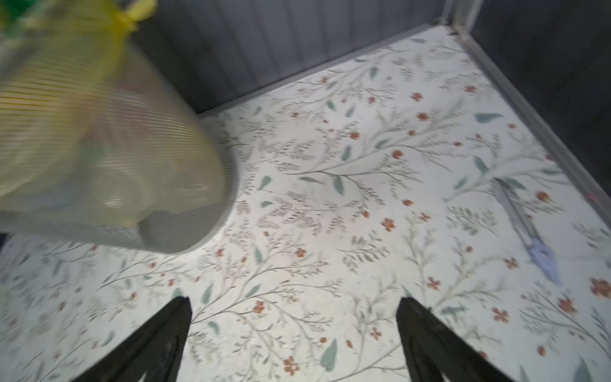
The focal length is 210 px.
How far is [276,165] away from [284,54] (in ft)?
0.78

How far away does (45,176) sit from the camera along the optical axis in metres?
0.17

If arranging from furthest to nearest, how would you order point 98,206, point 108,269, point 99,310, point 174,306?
point 108,269 → point 99,310 → point 98,206 → point 174,306

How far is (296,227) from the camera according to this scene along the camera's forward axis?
330 millimetres

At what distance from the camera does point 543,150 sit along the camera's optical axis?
273 mm

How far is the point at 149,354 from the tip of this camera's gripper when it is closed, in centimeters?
5.5

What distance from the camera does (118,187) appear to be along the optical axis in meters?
0.22

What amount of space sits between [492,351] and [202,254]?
38.7cm

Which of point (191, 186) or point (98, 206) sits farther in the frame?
point (191, 186)

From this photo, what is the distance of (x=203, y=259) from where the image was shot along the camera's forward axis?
355 mm

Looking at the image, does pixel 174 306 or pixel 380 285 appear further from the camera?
pixel 380 285

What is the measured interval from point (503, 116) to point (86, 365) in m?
0.72

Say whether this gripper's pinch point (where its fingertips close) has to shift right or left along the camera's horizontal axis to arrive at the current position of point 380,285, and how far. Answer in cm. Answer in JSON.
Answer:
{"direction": "right", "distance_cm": 10.5}

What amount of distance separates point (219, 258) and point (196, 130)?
7.44 inches

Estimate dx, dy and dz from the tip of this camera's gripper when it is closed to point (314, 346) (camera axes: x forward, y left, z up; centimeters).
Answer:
(16.7, -2.2, -13.2)

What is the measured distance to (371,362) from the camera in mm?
241

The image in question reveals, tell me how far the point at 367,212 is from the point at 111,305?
0.46 m

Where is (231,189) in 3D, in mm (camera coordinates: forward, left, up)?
(372, 112, -3)

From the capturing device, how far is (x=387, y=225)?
29.4 cm

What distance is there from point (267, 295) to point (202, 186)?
17.5cm

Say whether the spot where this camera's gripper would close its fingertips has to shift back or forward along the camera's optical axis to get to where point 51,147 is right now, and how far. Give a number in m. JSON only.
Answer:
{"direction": "forward", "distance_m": 0.063}

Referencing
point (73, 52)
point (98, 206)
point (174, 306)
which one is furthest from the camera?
point (98, 206)

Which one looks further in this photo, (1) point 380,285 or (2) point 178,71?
(2) point 178,71

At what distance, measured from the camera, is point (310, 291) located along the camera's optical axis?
0.29m

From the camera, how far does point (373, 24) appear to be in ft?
1.41

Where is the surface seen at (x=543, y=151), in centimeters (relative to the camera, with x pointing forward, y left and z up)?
(27.3, -31.6, 4.3)

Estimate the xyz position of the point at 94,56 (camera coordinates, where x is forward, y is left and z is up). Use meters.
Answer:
(0.168, 0.159, 0.096)
